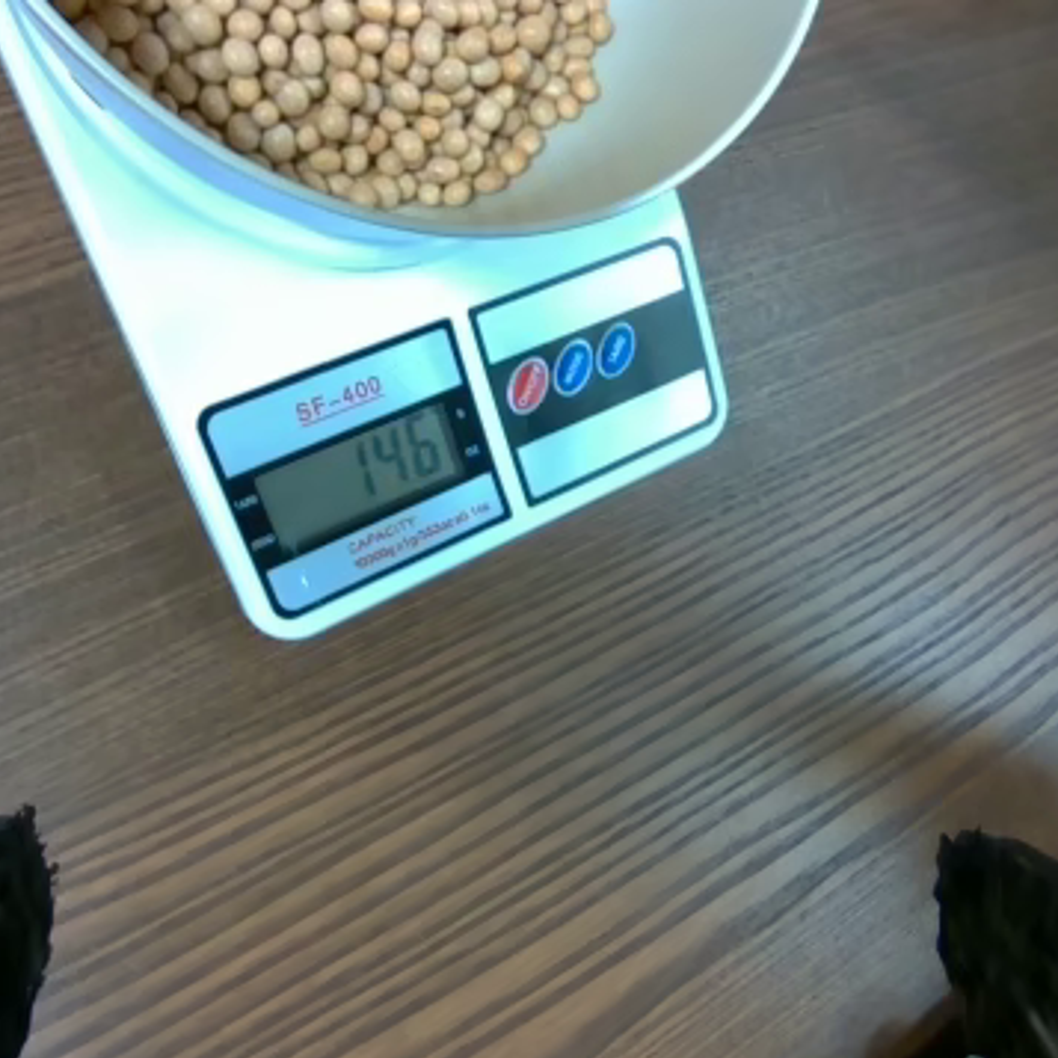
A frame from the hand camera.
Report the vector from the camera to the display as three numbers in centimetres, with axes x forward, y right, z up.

23.9, -4.4, 1.2

